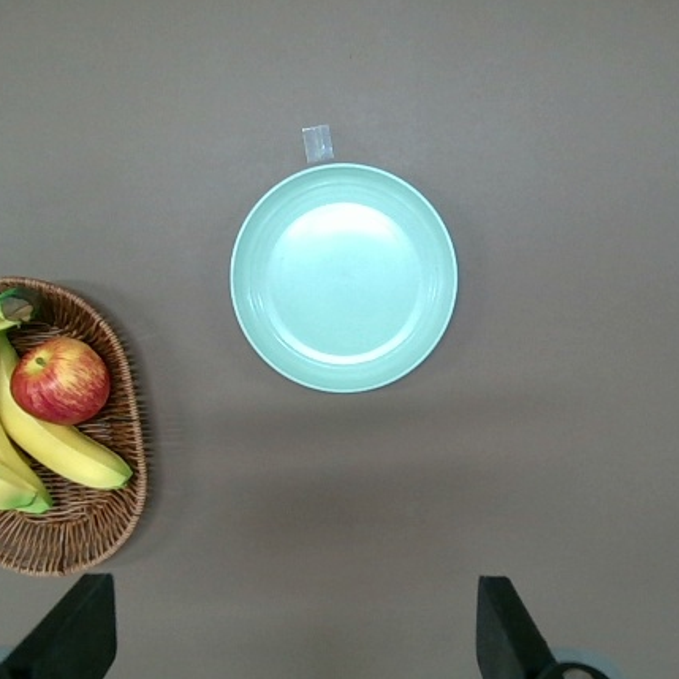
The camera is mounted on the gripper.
[request] Robot: what's my move to the pale mint plate at pixel (344, 274) in my own frame, on all axes?
[reply] right: 0.6 inches, up: 4.0 inches and forward: 15.6 inches
